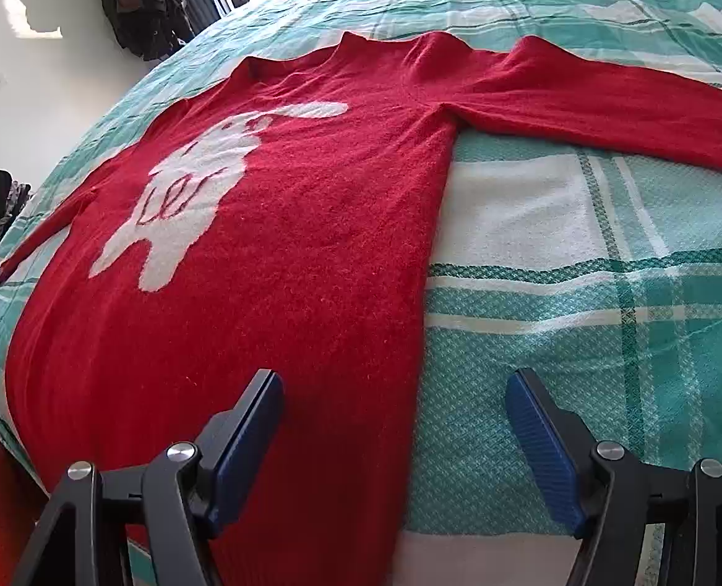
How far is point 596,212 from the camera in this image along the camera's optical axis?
13.8 centimetres

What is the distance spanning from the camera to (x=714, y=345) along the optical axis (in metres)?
0.087

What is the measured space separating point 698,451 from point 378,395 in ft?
0.357

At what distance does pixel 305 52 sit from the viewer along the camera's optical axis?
15.71 inches

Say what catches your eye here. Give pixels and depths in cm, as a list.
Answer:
- bed (696,319): 9.5 cm
- red sweater (287,246): 17.0 cm

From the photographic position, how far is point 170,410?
13.9cm

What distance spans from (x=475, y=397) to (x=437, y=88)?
0.225 metres

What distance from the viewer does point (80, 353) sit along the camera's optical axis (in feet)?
0.582

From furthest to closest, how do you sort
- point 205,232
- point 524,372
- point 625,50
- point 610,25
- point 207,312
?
1. point 610,25
2. point 625,50
3. point 205,232
4. point 207,312
5. point 524,372

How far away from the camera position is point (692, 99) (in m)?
0.155

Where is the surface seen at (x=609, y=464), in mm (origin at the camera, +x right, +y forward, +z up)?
(52, 62, -38)

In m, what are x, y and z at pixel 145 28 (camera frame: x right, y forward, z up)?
(-1.442, 1.721, 1.661)

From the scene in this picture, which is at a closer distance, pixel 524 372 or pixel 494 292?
pixel 524 372

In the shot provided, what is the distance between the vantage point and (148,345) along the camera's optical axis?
0.159 m

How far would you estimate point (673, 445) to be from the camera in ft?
0.266

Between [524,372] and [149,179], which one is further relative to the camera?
[149,179]

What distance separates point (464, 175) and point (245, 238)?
0.113 metres

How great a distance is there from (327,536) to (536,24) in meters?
0.443
